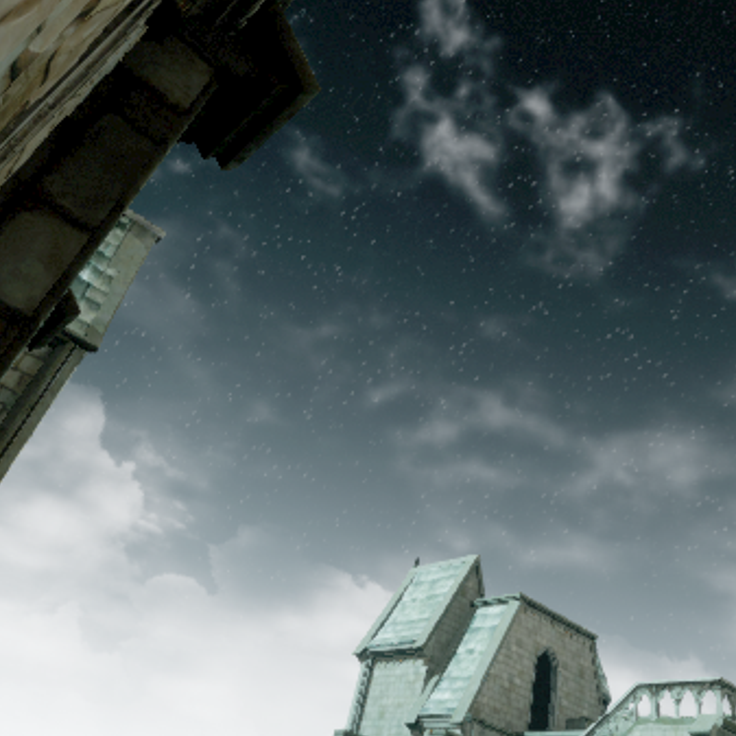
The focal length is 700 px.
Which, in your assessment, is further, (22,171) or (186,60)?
(186,60)

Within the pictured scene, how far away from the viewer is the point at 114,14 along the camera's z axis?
5.42 ft

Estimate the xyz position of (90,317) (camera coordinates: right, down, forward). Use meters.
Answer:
(-6.17, -1.28, 17.65)

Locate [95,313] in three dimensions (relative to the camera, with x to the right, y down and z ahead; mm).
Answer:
(-6138, -1394, 17830)

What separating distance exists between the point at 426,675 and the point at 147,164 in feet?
118

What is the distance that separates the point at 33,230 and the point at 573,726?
127 ft

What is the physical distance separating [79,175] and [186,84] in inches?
27.9

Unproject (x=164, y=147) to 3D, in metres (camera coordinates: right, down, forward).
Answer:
(-0.75, -0.87, 2.84)

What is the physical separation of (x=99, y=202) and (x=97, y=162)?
0.51ft

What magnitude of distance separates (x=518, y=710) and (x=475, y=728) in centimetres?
342

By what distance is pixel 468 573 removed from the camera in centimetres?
3845

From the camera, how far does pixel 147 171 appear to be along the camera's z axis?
109 inches

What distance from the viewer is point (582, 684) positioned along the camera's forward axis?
120 ft

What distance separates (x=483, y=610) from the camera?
37.1m

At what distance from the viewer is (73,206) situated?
2.50 meters

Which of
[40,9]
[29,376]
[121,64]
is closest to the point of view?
[40,9]

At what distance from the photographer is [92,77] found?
7.56ft

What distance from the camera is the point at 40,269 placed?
93.4 inches

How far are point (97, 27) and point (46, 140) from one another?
43.0 inches

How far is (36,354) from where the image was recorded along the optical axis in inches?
649

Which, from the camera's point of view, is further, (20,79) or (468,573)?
(468,573)

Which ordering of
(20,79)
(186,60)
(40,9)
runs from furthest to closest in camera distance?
1. (186,60)
2. (20,79)
3. (40,9)

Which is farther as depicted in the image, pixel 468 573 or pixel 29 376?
pixel 468 573
